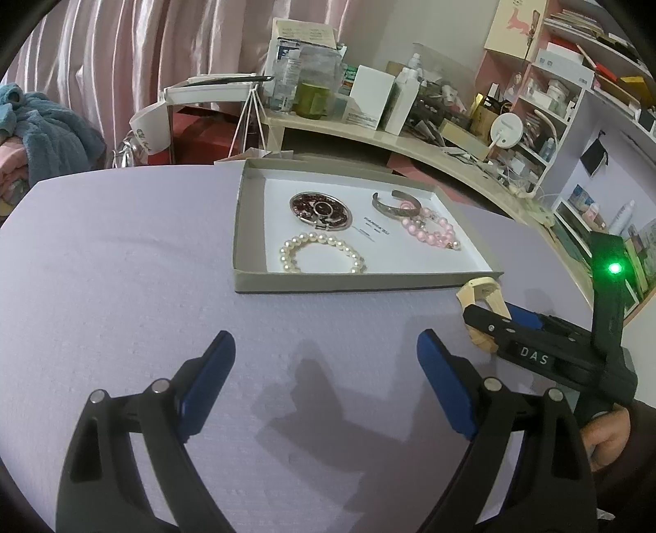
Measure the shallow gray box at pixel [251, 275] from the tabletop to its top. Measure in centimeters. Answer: 2.6
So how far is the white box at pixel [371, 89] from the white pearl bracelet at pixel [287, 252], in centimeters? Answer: 62.9
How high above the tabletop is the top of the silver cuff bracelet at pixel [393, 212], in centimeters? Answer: 2.1
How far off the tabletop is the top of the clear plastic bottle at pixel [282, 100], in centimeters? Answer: 17.1
